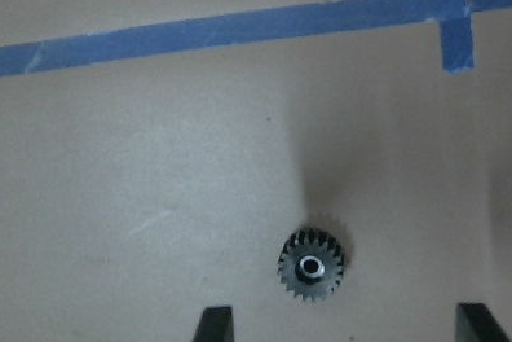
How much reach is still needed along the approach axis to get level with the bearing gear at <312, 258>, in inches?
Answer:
1.5 inches
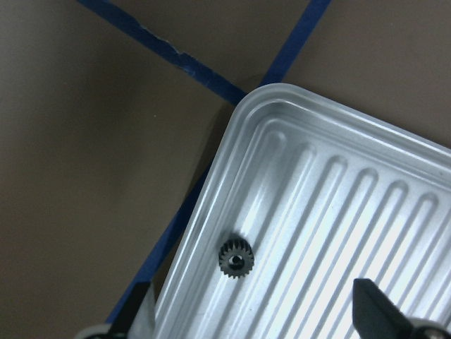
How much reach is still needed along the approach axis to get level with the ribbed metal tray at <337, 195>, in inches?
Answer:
1.7 inches
